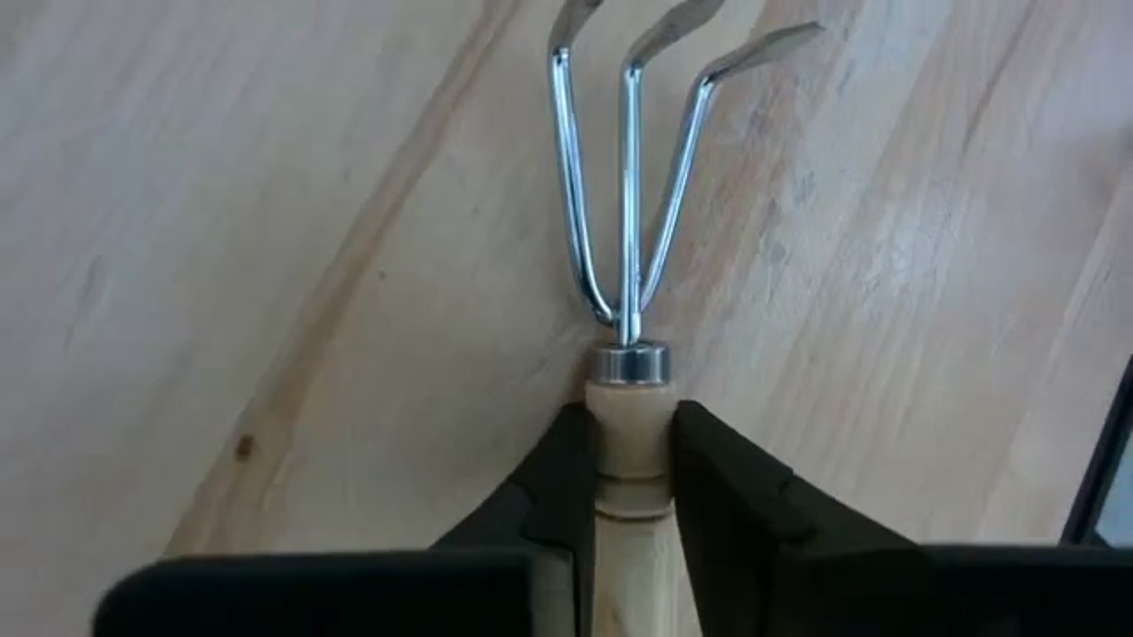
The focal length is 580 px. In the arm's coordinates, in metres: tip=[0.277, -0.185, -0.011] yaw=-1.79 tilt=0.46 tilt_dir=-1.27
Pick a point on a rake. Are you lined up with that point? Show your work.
Rake: pixel (631, 211)
Where the gripper would land: (624, 424)
Offset right in the image: about -0.005 m
Offset up in the image: about 0.039 m
Image right, in the arm's axes = (cos(yaw), sin(yaw)) = (cos(-1.79), sin(-1.79)) = (-0.217, -0.976)
Image up, in the arm's axes = (-sin(yaw), cos(yaw)) = (0.976, -0.217)
Move = offset right * image right + offset up * image up = -0.005 * (-0.217, -0.976) + 0.039 * (0.976, -0.217) = (0.039, -0.004) m
Target = tip + move = (0.277, -0.185) + (0.039, -0.004) = (0.316, -0.189) m
Length of the move = sqrt(0.039^2 + (-0.004)^2) = 0.039 m
Lined up (within 0.02 m)? 0.039 >= 0.02, so no
